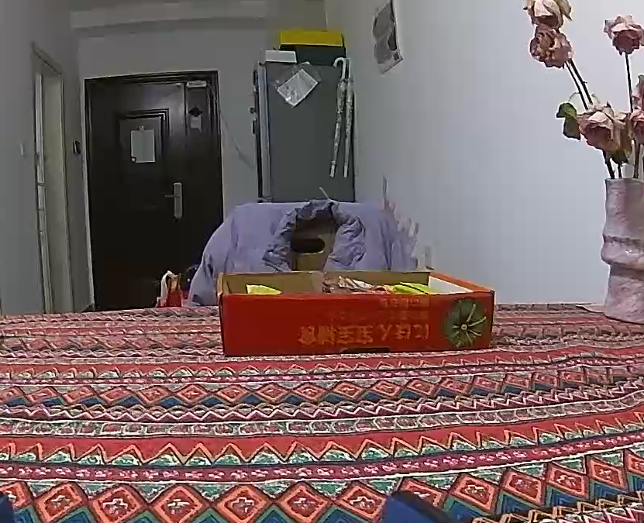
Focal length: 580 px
Q1. Looking at this photo, would you say the counter seen at (x=204, y=442) is nearer to the camera than the spot at pixel (x=483, y=0)? Answer in JSON.
A1. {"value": true}

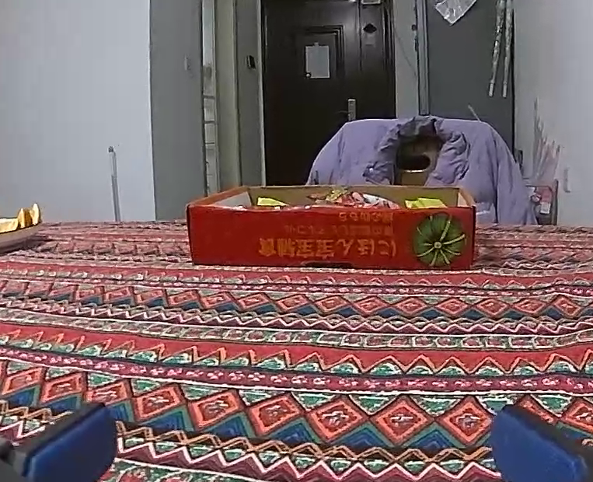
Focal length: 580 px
Q2. Looking at this photo, would you say the spot at pixel (x=183, y=21) is nearer to the camera than the box seen at (x=333, y=236)? Answer in JSON.
A2. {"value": false}

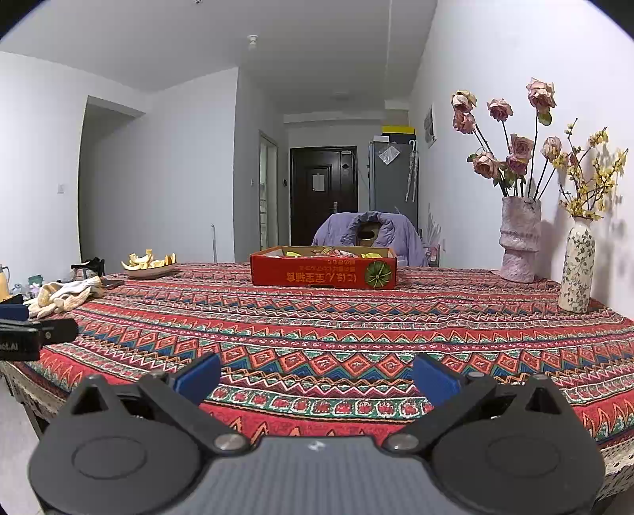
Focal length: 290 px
Q3. Looking at this photo, would you say the red snack box seen at (x=323, y=271) is nearer to the camera than the spot at pixel (x=468, y=54)? Answer in JSON.
A3. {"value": true}

